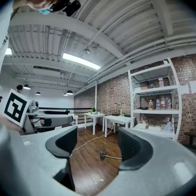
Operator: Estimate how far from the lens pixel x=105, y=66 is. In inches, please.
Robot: Roughly 99.4 inches
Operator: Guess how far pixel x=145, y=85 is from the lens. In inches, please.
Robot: Roughly 38.1 inches
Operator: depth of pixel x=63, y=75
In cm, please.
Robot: Roughly 280.0 centimetres
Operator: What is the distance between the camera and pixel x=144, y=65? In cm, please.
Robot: Roughly 141.0 centimetres
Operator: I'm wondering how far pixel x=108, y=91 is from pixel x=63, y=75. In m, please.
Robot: Roughly 2.565 metres
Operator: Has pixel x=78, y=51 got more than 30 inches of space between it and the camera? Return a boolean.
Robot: True
